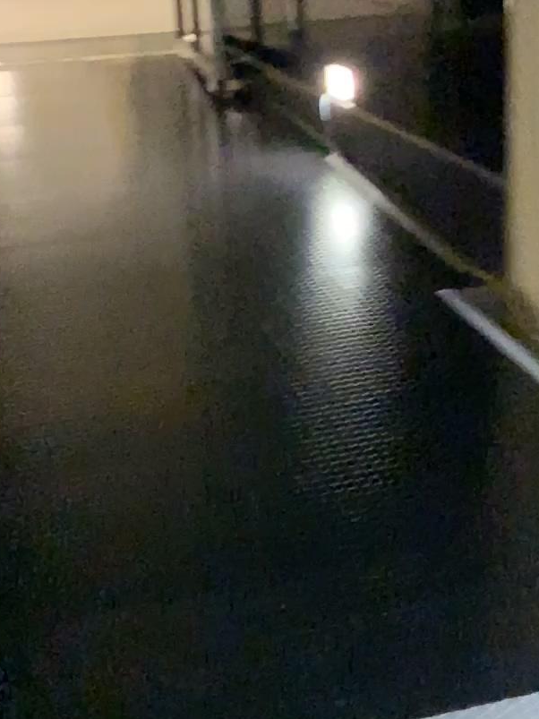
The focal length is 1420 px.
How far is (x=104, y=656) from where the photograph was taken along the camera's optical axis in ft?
9.12

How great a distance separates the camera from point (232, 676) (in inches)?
106

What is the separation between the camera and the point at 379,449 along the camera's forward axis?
3501 millimetres

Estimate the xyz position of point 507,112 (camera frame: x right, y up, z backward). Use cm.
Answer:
(74, 77, -441)

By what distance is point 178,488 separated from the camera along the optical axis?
3.38 meters

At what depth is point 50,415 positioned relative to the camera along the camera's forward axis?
12.5 feet

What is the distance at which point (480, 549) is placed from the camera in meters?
3.07

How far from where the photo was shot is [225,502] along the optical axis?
10.8 feet

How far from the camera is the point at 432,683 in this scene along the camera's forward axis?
8.67 ft

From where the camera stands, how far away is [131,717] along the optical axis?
2594mm
